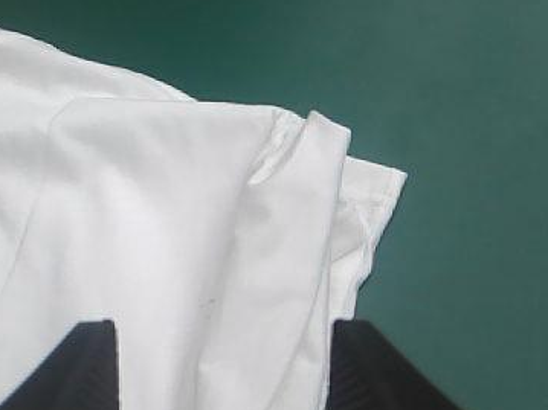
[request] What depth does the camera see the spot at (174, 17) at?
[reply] 46.2cm
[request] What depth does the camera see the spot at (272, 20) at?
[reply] 45.8cm
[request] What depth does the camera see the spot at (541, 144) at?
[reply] 41.2cm
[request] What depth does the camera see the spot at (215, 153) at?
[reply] 41.4cm
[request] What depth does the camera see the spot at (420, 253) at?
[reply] 38.4cm
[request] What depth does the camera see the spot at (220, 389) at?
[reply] 34.6cm
